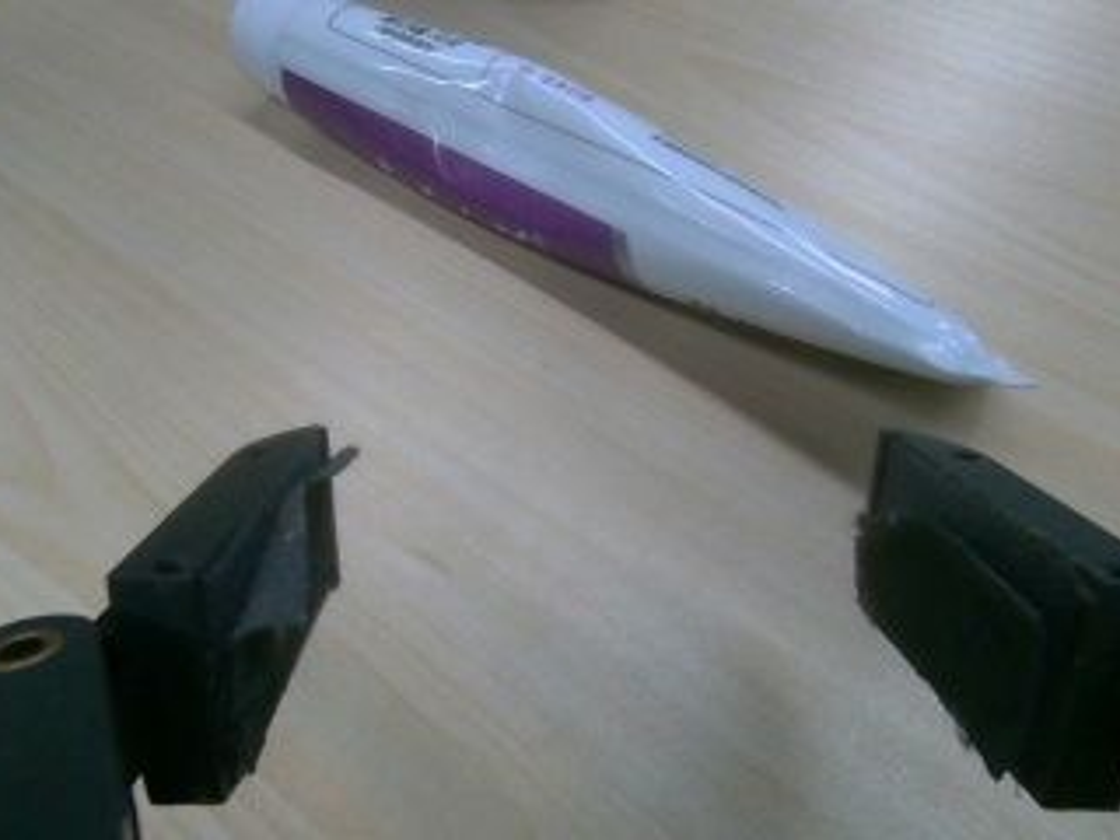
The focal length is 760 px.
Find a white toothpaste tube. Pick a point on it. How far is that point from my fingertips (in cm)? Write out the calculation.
Where the fingertips would meet: pixel (587, 463), depth ≈ 11.2 cm
White toothpaste tube: pixel (460, 113), depth ≈ 17.0 cm
Ahead = object depth - fingertip depth = 17.0 - 11.2 = 5.8 cm
Right of the fingertips ≈ -2.4 cm
Down from the fingertips ≈ -7.5 cm
Straight-line distance = sqrt(ahead^2 + right^2 + down^2) = sqrt(5.8^2 + (-2.4)^2 + (-7.5)^2) = 9.8 cm
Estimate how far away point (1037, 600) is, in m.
0.069
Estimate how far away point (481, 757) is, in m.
0.125
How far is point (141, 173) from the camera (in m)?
0.200
